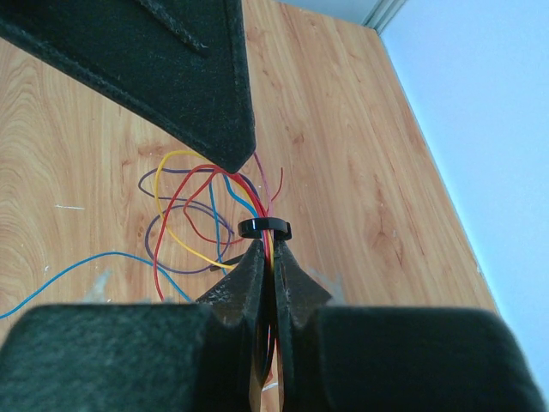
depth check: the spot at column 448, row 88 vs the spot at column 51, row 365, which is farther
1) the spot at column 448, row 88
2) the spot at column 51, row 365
1)
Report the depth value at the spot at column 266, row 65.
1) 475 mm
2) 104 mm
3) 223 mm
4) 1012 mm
1)
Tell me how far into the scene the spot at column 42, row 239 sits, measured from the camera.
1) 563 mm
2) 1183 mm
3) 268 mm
3)
